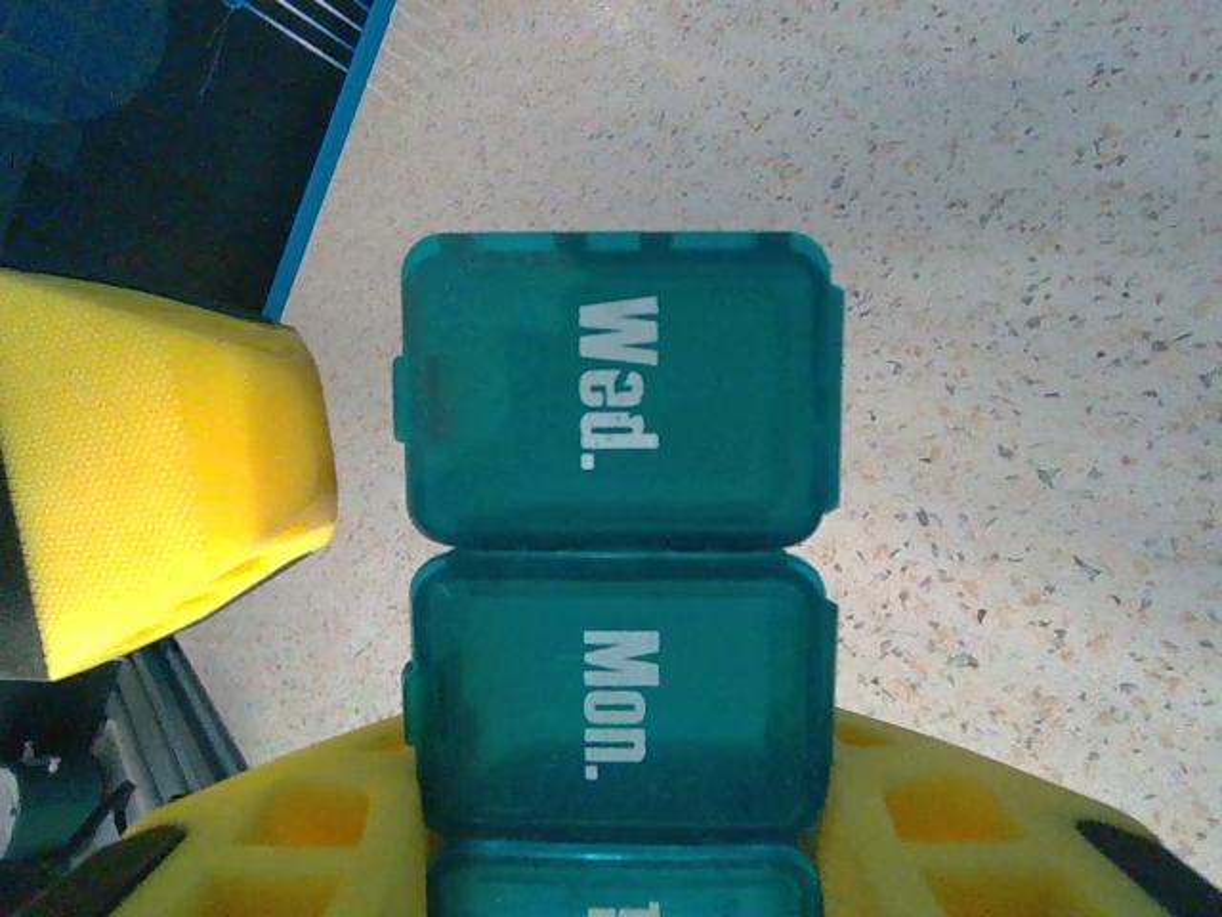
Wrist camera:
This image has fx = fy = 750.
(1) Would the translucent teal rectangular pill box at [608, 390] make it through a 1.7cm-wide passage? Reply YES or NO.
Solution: NO
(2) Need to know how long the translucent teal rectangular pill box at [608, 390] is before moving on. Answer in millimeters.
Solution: 42mm
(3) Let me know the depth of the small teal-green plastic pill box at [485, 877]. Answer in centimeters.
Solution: 7.0cm
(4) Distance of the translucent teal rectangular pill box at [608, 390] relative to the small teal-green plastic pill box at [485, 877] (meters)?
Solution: 0.047m
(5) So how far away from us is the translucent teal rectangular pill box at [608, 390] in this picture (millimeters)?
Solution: 68mm
